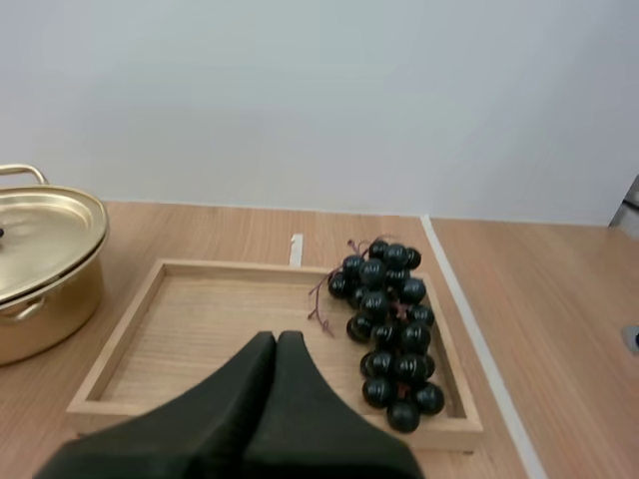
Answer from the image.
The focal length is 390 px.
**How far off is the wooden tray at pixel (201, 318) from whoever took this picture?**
32.6cm.

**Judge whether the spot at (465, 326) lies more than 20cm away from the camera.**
Yes.

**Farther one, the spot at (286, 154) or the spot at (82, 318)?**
The spot at (286, 154).

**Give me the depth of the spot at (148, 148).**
45.9cm.

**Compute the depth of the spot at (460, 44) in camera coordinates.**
39.4cm.

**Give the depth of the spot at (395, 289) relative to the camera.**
31.8cm.

